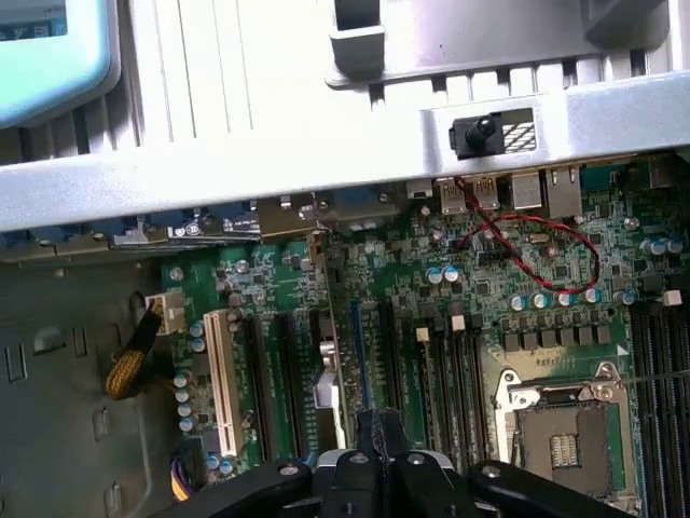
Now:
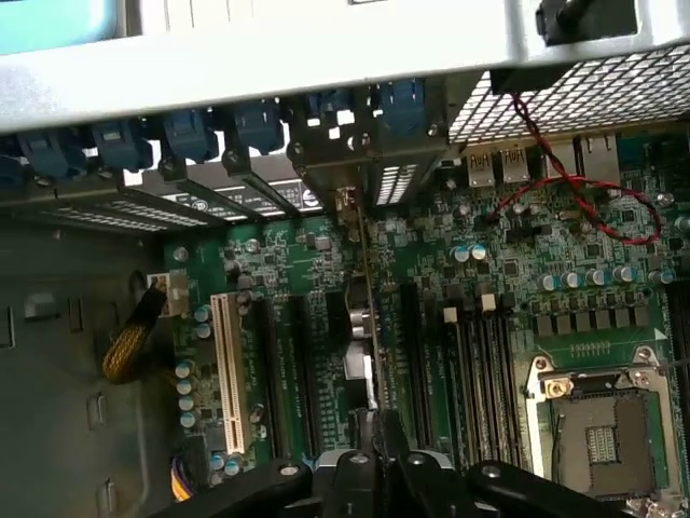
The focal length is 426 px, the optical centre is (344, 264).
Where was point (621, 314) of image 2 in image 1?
[584, 332]
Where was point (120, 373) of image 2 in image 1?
[120, 393]
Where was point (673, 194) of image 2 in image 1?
[638, 219]
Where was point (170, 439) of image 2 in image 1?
[171, 441]
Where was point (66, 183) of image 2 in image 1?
[63, 244]
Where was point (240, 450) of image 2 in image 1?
[233, 453]
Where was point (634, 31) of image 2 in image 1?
[533, 148]
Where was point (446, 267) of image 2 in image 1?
[422, 286]
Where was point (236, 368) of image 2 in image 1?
[228, 379]
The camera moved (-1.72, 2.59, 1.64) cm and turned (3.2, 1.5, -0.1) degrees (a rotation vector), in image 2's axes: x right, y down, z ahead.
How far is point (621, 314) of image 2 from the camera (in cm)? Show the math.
Match in image 1: (584, 332)
Lens distortion: small
Corrected for the turn = (584, 332) rotated by (-3.2, -1.5, 0.1) degrees = (572, 356)
Parallax in x = 572 − 621 = -49 px
Pixels from centre = 572 − 344 = 228 px
Depth = (focal length × move right − pixels from centre × move ahead) ÷ parallax = (426 × (-1.72) − 228 × 1.64) ÷ (-49) = (-732.72 − 373.92) ÷ (-49) = -1106.64 ÷ (-49) = 22.6 cm
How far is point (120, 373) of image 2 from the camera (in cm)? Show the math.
Match in image 1: (120, 393)
Lens distortion: small
Corrected for the turn = (120, 393) rotated by (-3.2, -1.5, 0.1) degrees = (101, 421)
Parallax in y = 421 − 373 = 48 px
Pixels from centre = 421 − 264 = 157 px
Depth = (focal length × move down − pixels from centre × move ahead) ÷ parallax = (426 × 2.59 − 157 × 1.64) ÷ 48 = (1103.34 − 257.48) ÷ 48 = 845.86 ÷ 48 = 17.6 cm
